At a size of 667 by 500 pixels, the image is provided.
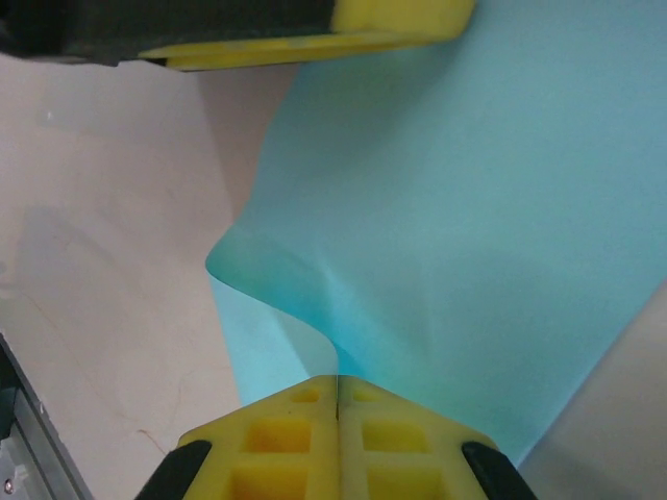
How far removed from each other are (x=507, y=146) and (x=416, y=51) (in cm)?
3.2

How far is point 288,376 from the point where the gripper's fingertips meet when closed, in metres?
0.03

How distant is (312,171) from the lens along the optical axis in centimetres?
11.5

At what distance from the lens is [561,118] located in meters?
0.08

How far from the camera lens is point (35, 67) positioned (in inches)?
9.31

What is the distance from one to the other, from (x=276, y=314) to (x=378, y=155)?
0.185ft

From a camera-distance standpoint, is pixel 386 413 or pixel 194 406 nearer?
pixel 386 413

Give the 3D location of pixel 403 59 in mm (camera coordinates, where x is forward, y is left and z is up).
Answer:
(96, -17, 45)

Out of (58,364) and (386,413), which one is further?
(58,364)

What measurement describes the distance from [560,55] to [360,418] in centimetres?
7.7

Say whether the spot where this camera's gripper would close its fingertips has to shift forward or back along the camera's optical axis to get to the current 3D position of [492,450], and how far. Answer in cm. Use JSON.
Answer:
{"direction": "back", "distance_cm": 3.2}

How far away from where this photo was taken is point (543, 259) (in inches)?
3.16

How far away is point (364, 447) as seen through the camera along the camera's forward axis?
0.211ft

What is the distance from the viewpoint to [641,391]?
0.235 ft

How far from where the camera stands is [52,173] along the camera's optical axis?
0.23m

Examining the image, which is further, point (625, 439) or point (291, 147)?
point (291, 147)

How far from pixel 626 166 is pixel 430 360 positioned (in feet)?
0.18

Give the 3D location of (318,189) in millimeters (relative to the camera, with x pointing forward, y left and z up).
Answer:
(113, 4, 17)

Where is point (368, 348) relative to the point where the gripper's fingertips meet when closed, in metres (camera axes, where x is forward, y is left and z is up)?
(0.011, -0.008, 0.008)

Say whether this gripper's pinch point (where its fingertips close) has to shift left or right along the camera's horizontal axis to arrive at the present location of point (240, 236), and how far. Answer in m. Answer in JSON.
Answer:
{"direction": "left", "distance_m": 0.031}

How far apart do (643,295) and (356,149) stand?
0.07 metres

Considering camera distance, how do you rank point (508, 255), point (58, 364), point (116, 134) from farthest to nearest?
point (58, 364)
point (116, 134)
point (508, 255)

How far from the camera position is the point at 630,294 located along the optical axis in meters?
0.07

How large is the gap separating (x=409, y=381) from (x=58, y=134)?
227 millimetres

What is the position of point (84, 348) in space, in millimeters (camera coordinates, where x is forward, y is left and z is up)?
(209, 127, -51)

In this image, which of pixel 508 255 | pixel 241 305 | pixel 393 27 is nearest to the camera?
pixel 393 27

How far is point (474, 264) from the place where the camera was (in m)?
0.09
